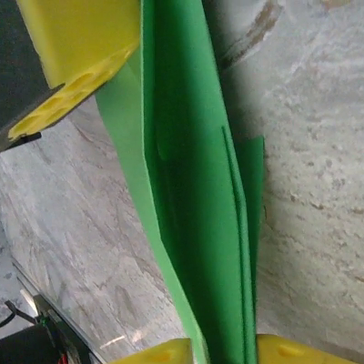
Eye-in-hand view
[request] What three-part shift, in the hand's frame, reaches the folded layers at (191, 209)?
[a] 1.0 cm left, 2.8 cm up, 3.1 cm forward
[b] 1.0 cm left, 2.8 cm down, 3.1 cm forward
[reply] [a]
